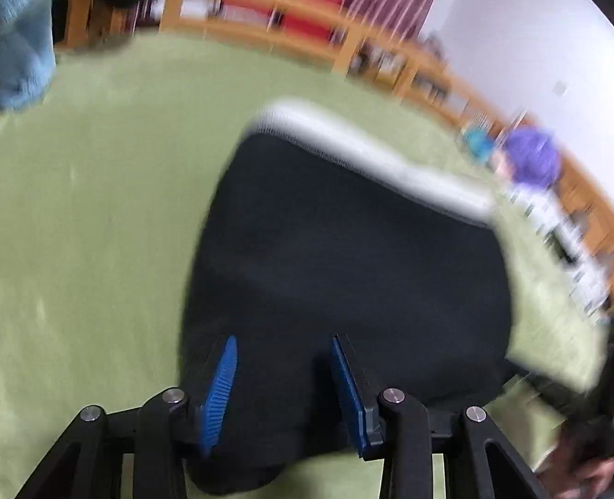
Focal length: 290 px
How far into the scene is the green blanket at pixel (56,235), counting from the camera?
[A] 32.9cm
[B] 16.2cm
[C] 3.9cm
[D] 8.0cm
B
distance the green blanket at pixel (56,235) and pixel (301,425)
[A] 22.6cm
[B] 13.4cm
A
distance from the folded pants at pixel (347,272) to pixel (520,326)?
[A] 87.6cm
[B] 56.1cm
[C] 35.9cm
C
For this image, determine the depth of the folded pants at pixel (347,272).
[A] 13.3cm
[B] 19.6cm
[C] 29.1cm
B
